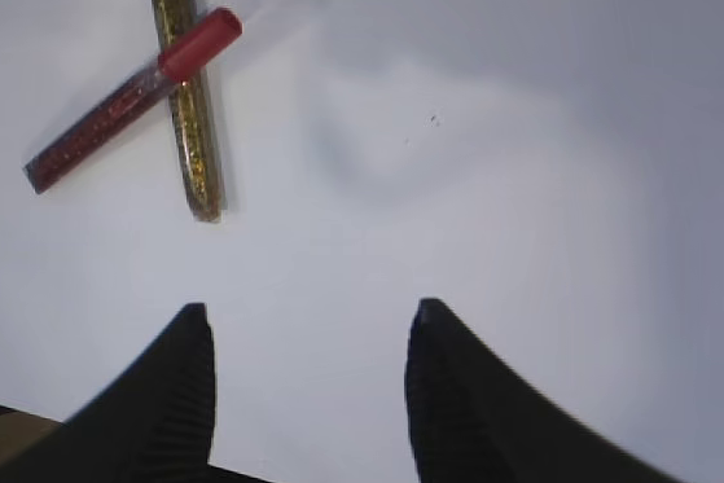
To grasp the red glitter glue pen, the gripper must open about 14 mm.
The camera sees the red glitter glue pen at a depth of 223 mm.
